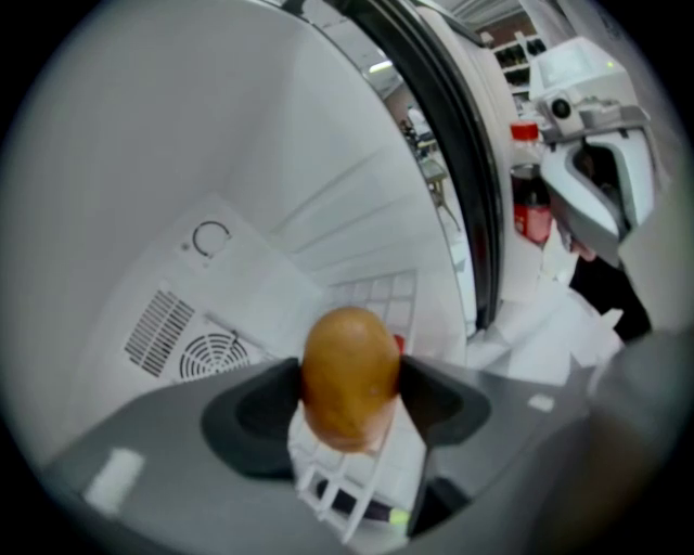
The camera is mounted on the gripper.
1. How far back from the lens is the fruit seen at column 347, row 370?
7.1 centimeters
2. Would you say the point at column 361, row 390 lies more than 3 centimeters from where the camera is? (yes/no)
yes
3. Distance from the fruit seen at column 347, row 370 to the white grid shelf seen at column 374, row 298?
12.6 centimeters
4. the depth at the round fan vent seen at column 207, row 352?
13.6 centimeters
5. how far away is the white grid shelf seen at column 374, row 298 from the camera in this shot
19.1 centimeters
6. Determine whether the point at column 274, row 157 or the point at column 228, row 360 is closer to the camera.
the point at column 274, row 157
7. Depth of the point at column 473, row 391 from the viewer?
4.0 centimeters
